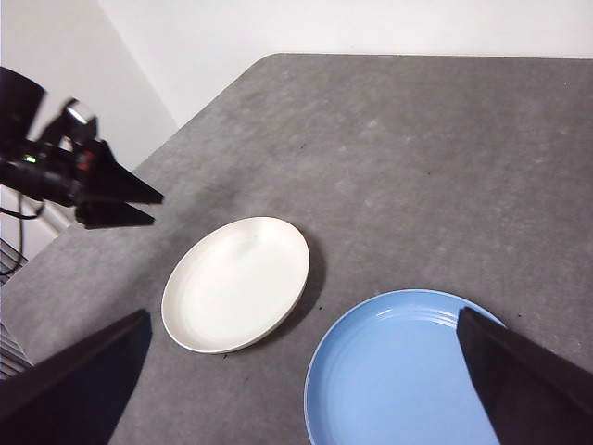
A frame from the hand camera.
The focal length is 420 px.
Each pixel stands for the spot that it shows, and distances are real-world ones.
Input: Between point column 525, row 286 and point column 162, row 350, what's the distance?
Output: About 41.9 cm.
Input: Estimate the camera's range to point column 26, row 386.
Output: About 8.1 cm.
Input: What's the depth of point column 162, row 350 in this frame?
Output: About 51.7 cm.
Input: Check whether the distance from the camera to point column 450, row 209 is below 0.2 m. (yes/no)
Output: No.
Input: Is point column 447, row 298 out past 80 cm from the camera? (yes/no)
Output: No.
